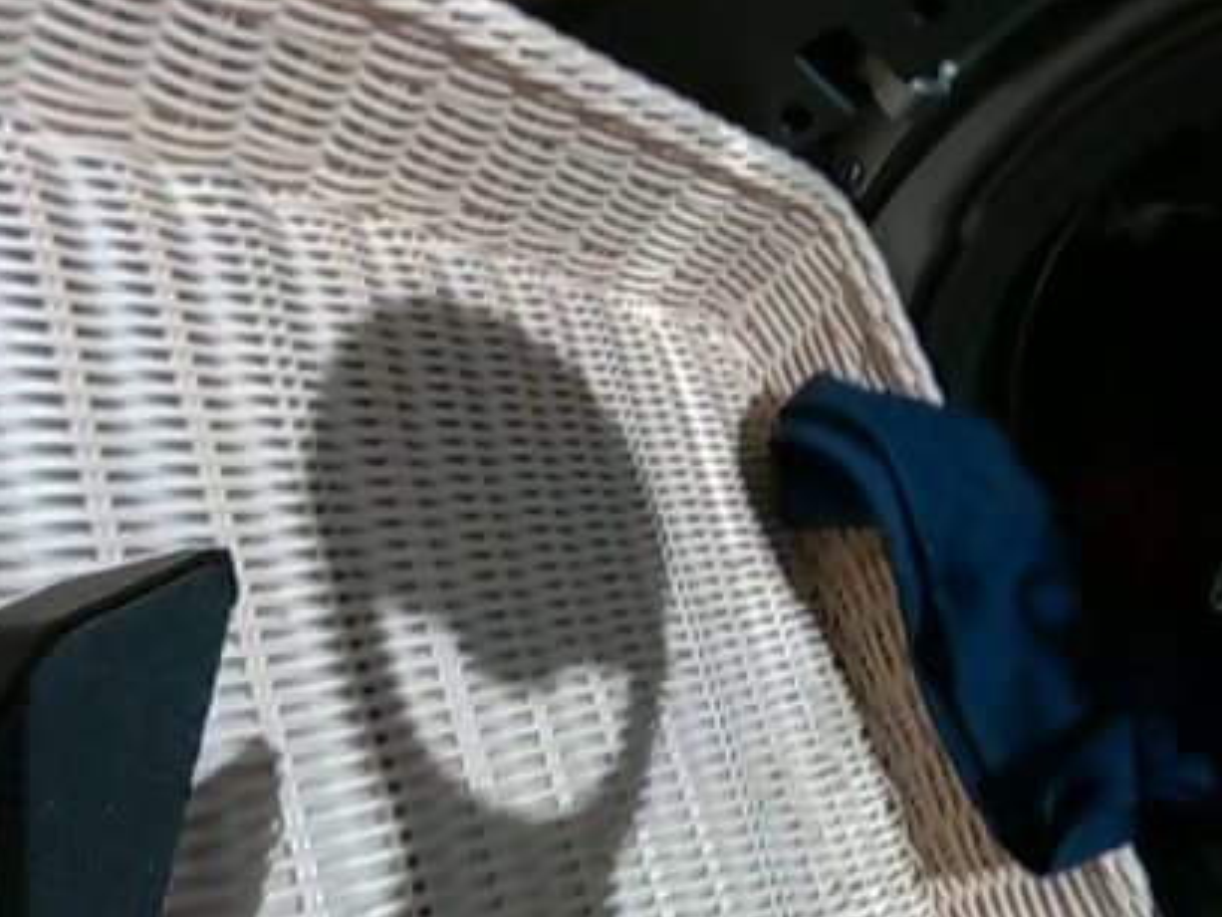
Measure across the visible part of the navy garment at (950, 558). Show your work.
Actual span: about 17.6 cm
Edges: (830, 376), (1132, 835)
Span in pixels = sqrt((1132 - 830)^2 + (835 - 376)^2) = 549 px
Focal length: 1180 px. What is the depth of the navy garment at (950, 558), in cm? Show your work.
Depth = focal length * actual span / span in pixels = 1180 * 17.6 / 549 = 37.8 cm
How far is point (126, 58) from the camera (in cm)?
24.5
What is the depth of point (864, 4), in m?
0.352
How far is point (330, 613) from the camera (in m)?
0.260
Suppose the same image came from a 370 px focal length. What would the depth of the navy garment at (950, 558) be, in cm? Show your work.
Depth = focal length * actual span / span in pixels = 370 * 17.6 / 549 = 11.9 cm
